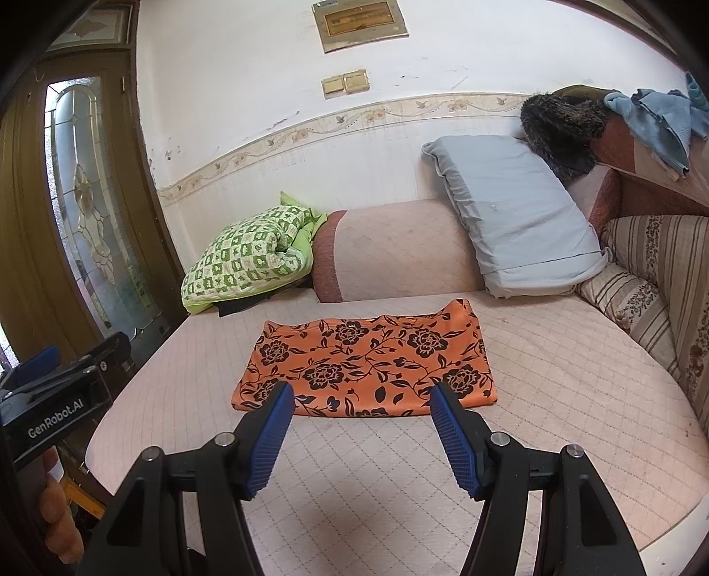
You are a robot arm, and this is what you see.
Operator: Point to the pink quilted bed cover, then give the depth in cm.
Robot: [554, 399], 34.4 centimetres
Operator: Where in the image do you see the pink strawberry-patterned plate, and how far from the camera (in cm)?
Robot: There isn't a pink strawberry-patterned plate in this view.
